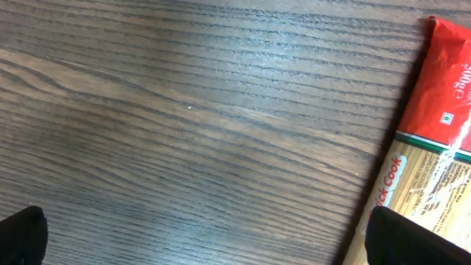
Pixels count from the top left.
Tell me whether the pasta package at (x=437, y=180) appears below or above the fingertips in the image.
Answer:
above
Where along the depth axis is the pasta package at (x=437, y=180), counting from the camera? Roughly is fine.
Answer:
17 centimeters
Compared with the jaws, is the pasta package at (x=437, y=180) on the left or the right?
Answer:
right
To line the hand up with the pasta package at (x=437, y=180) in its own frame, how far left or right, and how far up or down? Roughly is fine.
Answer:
13 centimeters to the right / 3 centimeters down
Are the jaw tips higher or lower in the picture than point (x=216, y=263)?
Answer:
higher
